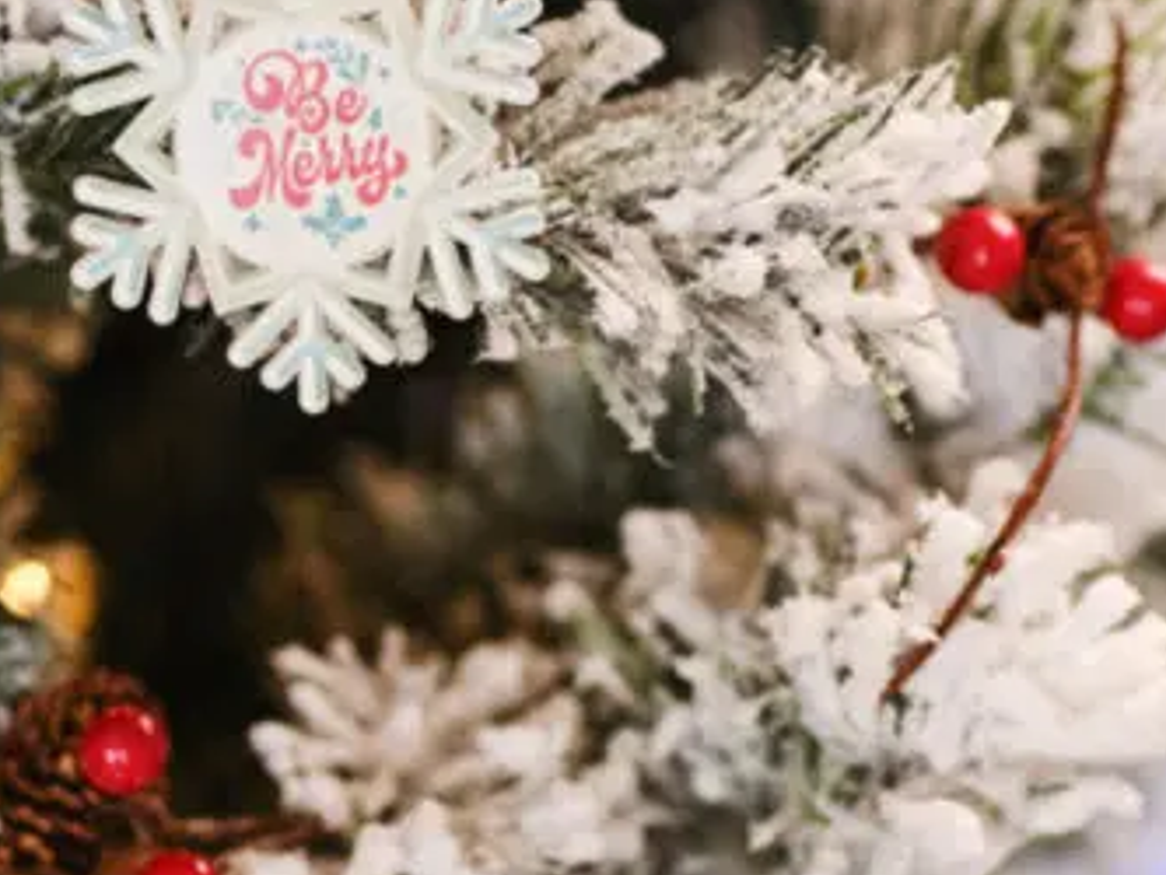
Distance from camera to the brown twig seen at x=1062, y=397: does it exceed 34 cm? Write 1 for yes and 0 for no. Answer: 1
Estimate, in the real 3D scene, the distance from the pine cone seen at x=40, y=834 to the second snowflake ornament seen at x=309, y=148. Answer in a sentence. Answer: Between the pine cone seen at x=40, y=834 and the second snowflake ornament seen at x=309, y=148, the distance is 15.6 cm.
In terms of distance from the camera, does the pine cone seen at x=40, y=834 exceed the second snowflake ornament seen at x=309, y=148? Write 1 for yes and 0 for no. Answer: 1
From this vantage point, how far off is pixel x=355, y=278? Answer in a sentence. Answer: The camera sees pixel x=355, y=278 at a depth of 54.5 cm.
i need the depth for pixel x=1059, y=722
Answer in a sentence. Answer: The range from the camera to pixel x=1059, y=722 is 58.5 cm.
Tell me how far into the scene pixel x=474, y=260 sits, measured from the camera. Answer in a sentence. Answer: Pixel x=474, y=260 sits 53.8 cm from the camera.
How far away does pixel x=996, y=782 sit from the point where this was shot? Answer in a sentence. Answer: Pixel x=996, y=782 has a depth from the camera of 59.8 cm.
